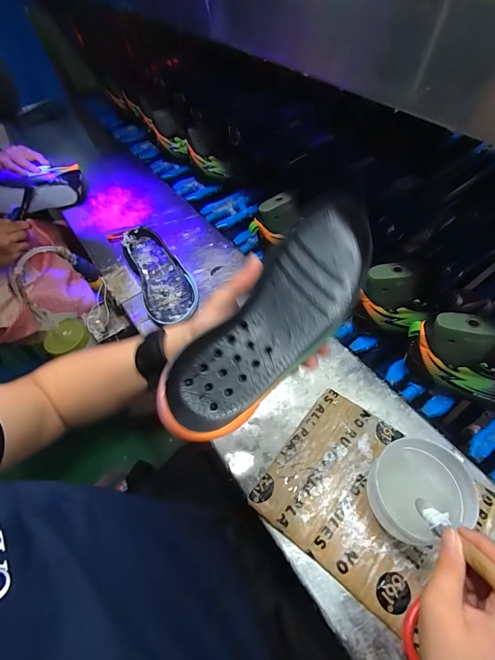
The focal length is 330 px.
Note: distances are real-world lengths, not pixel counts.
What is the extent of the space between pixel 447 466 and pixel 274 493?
191 mm

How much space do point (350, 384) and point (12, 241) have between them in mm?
743

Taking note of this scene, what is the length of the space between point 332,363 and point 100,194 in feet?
2.226

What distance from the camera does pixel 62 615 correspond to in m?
0.167

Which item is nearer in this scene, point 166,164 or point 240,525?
point 240,525

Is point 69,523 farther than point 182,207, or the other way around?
point 182,207

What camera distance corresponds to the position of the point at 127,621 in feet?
0.606

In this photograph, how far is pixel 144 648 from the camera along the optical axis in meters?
0.182

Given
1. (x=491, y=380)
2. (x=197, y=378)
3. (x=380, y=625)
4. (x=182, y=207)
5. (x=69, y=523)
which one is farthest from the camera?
(x=182, y=207)

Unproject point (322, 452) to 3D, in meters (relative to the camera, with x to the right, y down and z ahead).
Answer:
(0.095, 0.152, 0.405)

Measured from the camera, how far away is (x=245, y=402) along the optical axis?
27.1 centimetres

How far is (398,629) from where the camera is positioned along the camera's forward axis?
0.312 m

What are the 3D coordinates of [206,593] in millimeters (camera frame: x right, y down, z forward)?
(-29, 194, 247)

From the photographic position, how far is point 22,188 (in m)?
0.737

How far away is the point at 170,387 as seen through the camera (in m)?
0.263

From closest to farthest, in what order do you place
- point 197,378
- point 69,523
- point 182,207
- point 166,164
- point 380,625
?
point 69,523 → point 197,378 → point 380,625 → point 182,207 → point 166,164

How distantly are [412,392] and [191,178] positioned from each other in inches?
28.96

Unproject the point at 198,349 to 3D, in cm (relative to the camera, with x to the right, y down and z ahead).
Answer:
(-3.8, 1.6, 26.9)

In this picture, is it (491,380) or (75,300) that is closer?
(491,380)

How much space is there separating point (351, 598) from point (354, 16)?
662 mm

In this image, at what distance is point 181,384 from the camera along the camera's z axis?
0.267m

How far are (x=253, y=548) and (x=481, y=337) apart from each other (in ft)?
1.264

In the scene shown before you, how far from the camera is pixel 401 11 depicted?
1.306 ft
